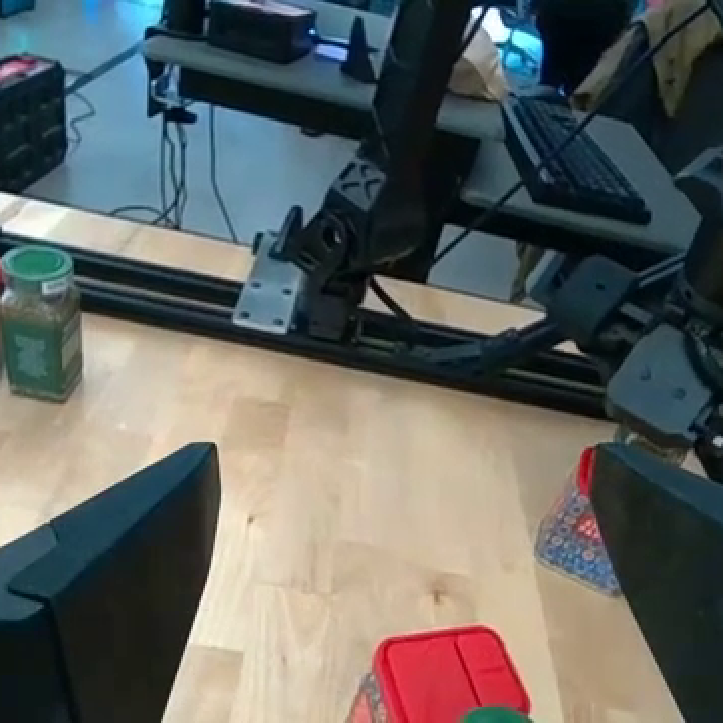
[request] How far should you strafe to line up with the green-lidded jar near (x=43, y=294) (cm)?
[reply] 20.9 centimeters left
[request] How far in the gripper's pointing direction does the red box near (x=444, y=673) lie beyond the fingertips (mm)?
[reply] about 128 millimeters
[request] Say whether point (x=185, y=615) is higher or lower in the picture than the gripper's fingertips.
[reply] lower
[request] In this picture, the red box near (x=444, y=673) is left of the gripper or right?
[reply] right
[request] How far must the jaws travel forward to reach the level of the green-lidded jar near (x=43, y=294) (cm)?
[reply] about 31.9 centimeters
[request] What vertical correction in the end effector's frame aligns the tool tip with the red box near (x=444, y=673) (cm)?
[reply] 17.1 centimeters down
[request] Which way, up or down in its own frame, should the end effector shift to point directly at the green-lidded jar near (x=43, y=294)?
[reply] down
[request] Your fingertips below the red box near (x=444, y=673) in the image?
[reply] no
